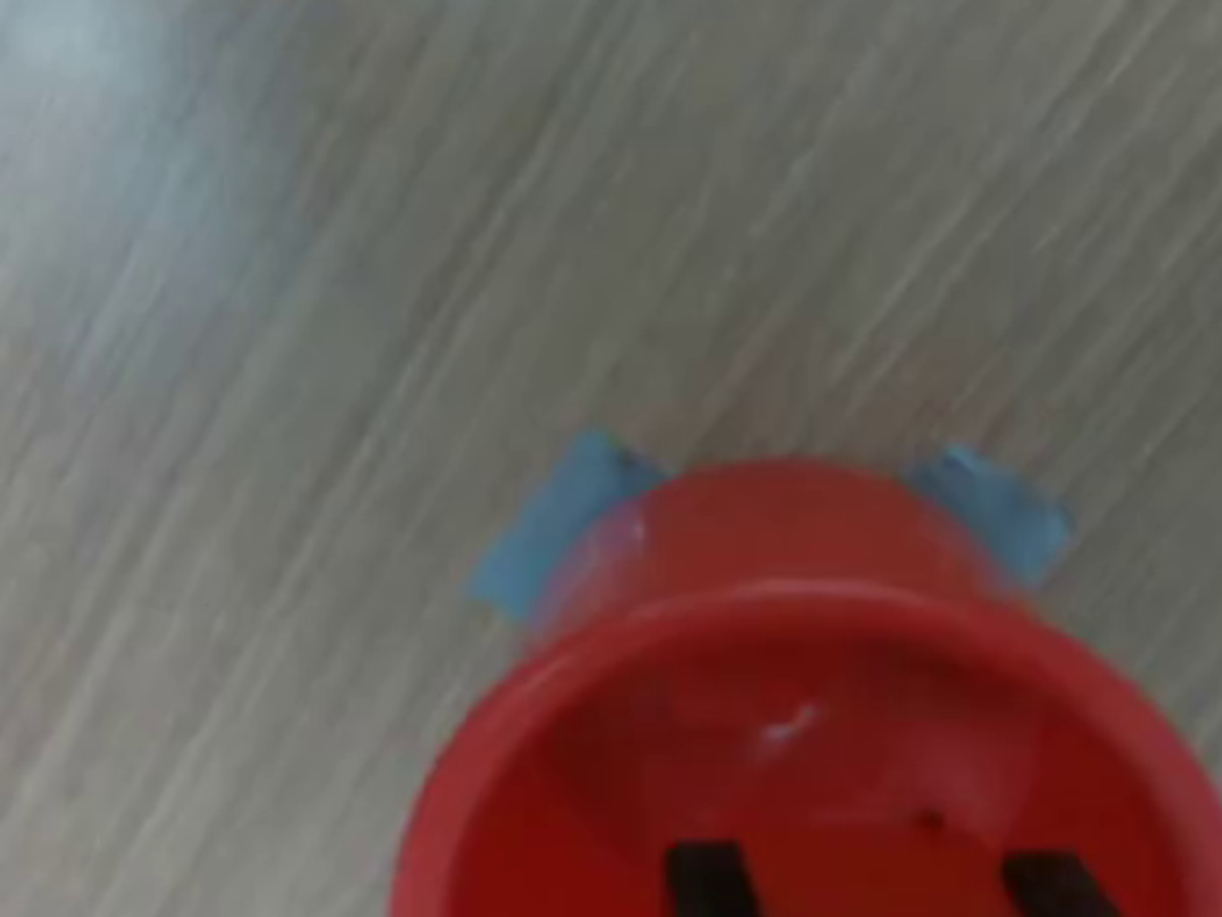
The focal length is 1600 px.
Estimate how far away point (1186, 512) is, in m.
0.239
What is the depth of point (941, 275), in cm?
23.3
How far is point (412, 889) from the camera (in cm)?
17.9
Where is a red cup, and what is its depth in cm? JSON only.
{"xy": [788, 662], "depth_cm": 24.4}
